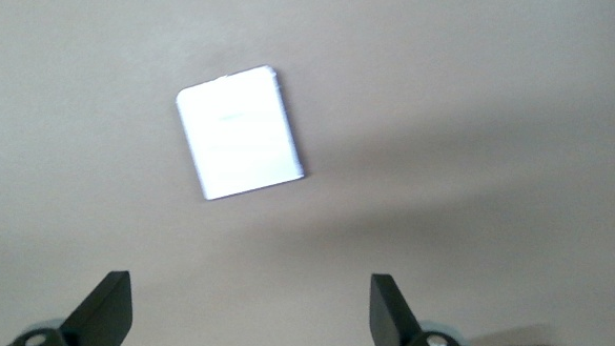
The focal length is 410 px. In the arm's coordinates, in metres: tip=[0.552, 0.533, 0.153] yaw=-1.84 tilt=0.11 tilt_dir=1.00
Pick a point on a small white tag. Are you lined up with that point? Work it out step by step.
Small white tag: pixel (232, 114)
Where the gripper would land: (286, 197)
Gap right in the picture ~ -0.041 m
Gap up in the picture ~ 0.065 m
Picture right, in the arm's axes = (cos(yaw), sin(yaw)) = (cos(-1.84), sin(-1.84)) = (-0.266, -0.964)
Picture up, in the arm's axes = (-sin(yaw), cos(yaw)) = (0.964, -0.266)
Move = gap right * picture right + gap up * picture up = -0.041 * (-0.266, -0.964) + 0.065 * (0.964, -0.266) = (0.074, 0.022) m
New position = tip + move = (0.552, 0.533) + (0.074, 0.022) = (0.626, 0.555) m
Length of the move = sqrt(0.074**2 + 0.022**2) = 0.077 m
Lined up (within 0.02 m)? 0.077 >= 0.02, so no
